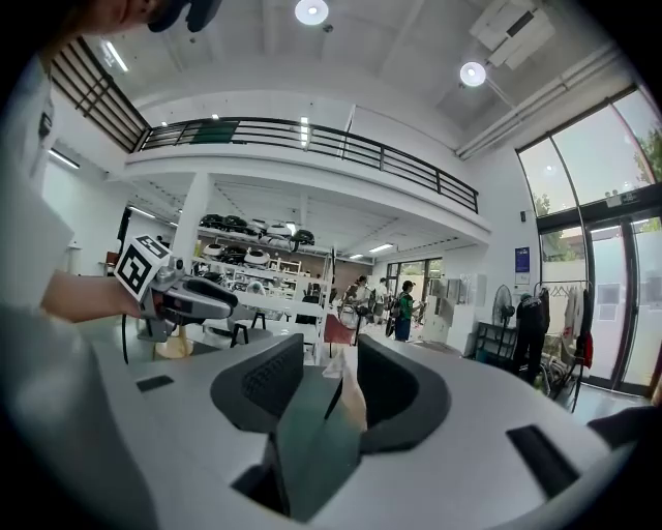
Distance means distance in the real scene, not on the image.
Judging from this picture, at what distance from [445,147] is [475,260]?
299.2 centimetres

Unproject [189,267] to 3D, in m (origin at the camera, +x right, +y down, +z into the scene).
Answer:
(-1.987, 0.093, 1.747)

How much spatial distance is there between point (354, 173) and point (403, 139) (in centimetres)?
222.1

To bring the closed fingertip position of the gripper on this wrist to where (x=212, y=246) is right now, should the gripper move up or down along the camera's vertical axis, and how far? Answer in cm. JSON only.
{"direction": "up", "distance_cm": 25.2}

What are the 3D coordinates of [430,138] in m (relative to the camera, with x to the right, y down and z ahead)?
(2.504, -3.117, 2.978)

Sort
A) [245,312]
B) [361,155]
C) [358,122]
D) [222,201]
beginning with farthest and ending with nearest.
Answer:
[222,201] > [358,122] > [361,155] > [245,312]

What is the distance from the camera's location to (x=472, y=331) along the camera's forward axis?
2.29 meters

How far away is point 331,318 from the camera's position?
9.040 feet

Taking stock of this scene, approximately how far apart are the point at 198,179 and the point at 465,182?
18.078 feet

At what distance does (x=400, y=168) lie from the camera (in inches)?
97.39

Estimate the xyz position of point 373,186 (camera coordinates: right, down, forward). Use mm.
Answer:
(606, -1075, 2111)

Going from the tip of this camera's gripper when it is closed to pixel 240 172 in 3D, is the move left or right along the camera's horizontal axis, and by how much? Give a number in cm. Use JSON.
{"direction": "left", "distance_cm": 124.3}

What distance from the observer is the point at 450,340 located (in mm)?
2674

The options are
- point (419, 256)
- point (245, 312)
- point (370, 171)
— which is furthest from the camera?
point (419, 256)

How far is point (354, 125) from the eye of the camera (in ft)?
9.05

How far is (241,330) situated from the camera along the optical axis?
1.36 meters

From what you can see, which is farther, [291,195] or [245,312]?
[291,195]

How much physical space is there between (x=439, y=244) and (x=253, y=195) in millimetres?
4954

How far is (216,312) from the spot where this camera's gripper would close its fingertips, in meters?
0.20

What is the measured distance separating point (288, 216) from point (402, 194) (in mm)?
2881

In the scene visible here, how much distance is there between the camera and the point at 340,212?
10.943 feet

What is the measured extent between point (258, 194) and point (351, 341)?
11.235 ft

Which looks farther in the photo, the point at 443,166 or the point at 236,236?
the point at 443,166

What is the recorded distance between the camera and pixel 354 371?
2.483 ft

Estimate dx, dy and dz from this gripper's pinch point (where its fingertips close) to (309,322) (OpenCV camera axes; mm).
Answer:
(-397, 1061, 2609)

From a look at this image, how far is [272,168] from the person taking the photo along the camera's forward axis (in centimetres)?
186.9

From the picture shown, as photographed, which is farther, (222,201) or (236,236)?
(222,201)
